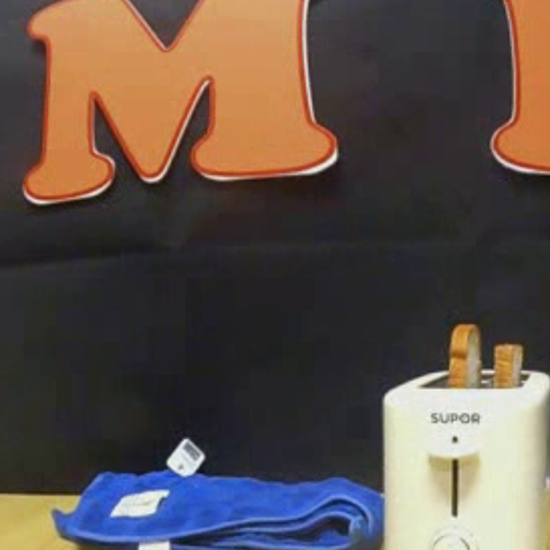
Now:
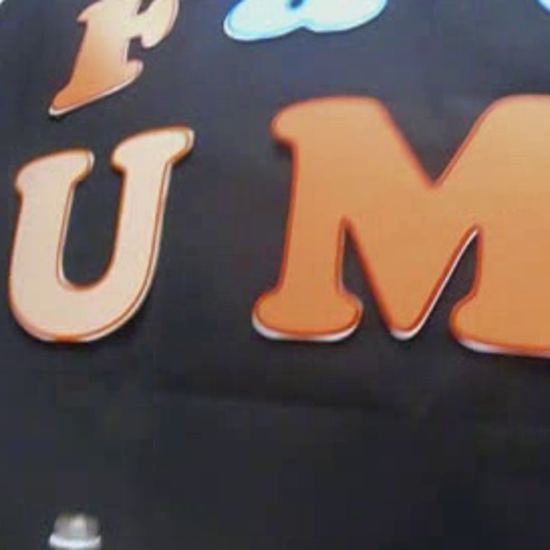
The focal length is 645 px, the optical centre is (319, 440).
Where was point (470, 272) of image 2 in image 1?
[205, 116]
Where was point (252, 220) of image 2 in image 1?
[18, 111]
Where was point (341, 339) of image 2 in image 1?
[99, 194]
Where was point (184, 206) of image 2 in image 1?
out of view
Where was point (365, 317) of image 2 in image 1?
[118, 171]
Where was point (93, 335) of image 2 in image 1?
out of view
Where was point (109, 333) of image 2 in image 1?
out of view
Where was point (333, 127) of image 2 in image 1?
[79, 18]
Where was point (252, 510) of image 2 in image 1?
[51, 369]
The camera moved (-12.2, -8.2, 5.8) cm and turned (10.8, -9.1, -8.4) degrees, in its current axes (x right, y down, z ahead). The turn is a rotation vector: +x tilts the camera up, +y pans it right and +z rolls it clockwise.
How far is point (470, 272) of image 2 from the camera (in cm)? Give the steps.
In image 1: (205, 116)
Lens distortion: too large to triangulate
Estimated depth ~ 62.8 cm
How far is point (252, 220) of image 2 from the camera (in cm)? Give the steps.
In image 1: (18, 111)
Lens distortion: too large to triangulate
Estimated depth ~ 70.5 cm
